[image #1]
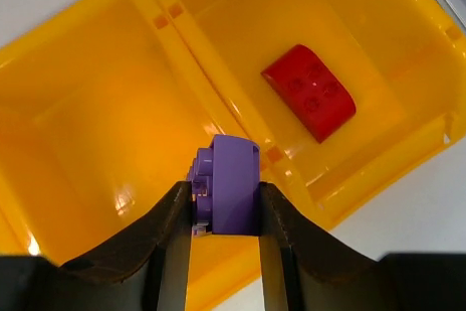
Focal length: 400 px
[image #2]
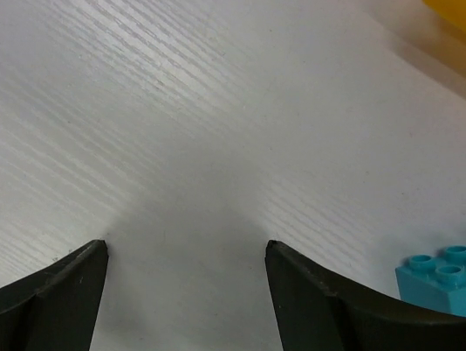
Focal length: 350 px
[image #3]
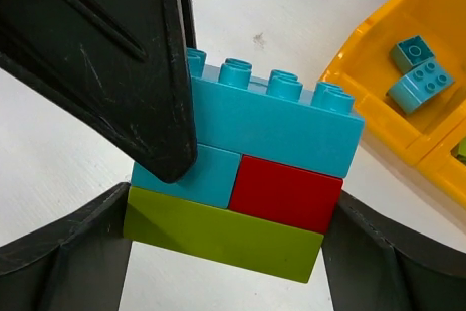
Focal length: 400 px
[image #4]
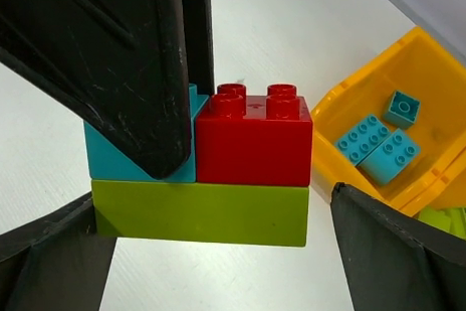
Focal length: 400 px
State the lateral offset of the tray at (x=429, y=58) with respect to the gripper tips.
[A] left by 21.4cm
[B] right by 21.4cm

B

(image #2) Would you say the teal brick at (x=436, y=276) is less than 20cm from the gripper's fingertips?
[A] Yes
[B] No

A

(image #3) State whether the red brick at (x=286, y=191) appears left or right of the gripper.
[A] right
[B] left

A

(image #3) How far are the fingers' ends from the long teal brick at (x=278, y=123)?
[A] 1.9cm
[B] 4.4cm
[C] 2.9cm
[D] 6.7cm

B

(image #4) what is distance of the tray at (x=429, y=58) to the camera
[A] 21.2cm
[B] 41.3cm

B

